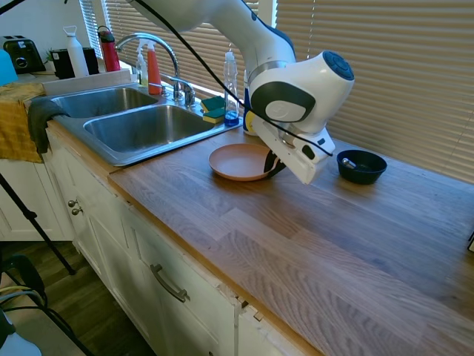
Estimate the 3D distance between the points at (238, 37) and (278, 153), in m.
0.262
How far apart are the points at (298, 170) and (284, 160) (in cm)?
4.1
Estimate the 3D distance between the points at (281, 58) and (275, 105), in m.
0.084
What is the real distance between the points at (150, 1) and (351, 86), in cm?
33.3
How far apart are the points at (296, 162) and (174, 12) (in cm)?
39.0
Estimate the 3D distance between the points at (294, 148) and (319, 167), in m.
0.069
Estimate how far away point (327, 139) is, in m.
0.590
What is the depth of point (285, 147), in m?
0.639
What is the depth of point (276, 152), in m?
0.667
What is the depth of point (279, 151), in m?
0.658
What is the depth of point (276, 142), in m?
0.652
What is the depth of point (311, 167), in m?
0.599
